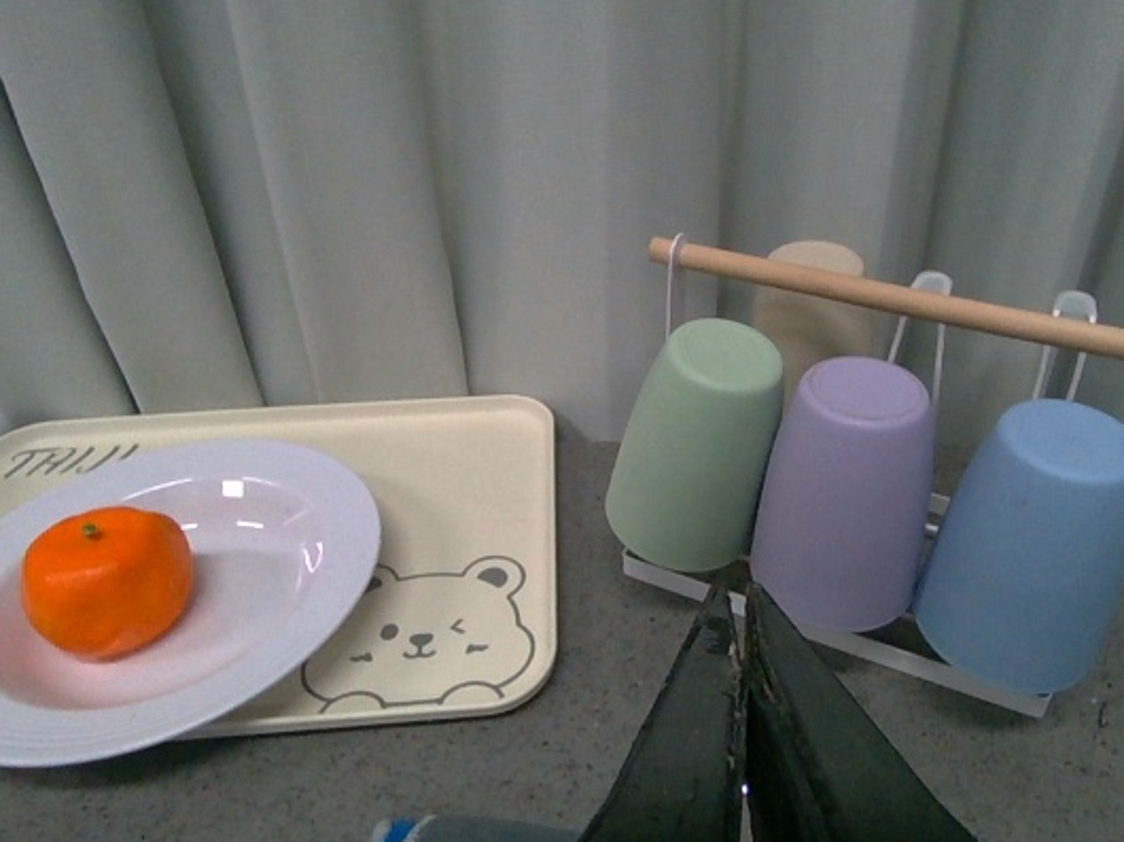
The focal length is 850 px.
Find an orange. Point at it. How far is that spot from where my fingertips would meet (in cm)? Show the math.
Where the fingertips would meet: at (712, 604), depth: about 10.0 cm
Orange: at (109, 569), depth: about 40.1 cm
Forward = object depth - fingertip depth = 40.1 - 10.0 = 30.1 cm
Right of the fingertips: about -26.5 cm
Down from the fingertips: about 5.1 cm
Straight-line distance = sqrt(forward^2 + right^2 + down^2) = sqrt(30.1^2 + (-26.5)^2 + 5.1^2) = 40.4 cm
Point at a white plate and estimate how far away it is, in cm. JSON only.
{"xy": [278, 520], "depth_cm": 50.5}
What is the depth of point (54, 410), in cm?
59.4
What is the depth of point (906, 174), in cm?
50.6
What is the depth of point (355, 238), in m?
0.522
